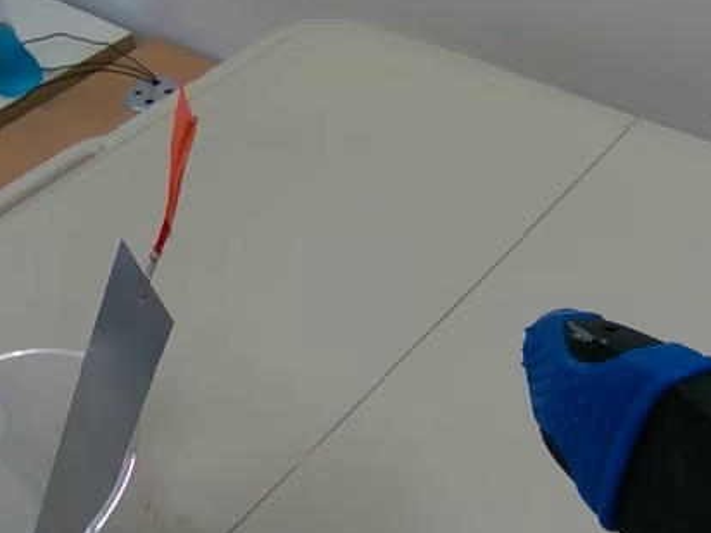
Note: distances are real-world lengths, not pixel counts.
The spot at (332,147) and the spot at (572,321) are 33.7 centimetres apart.
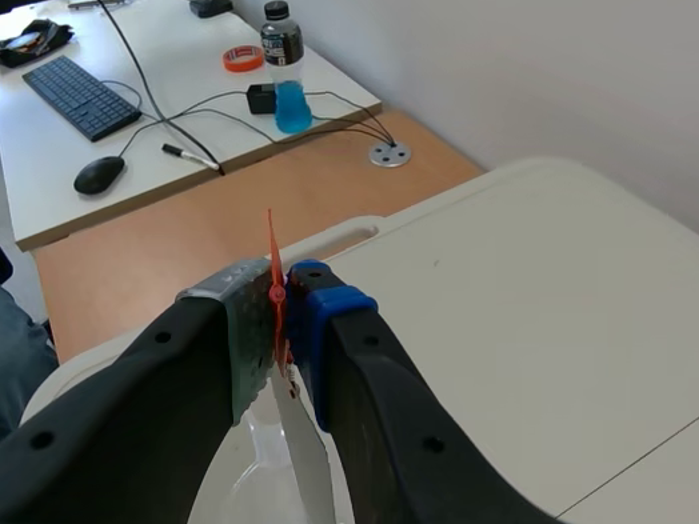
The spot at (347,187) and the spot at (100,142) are 51.7 centimetres apart.
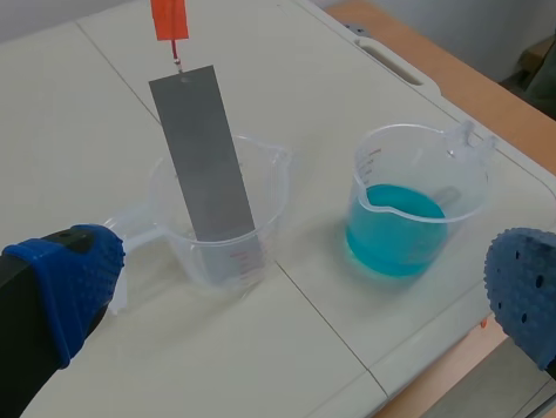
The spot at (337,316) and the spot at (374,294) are 3.6 centimetres apart.
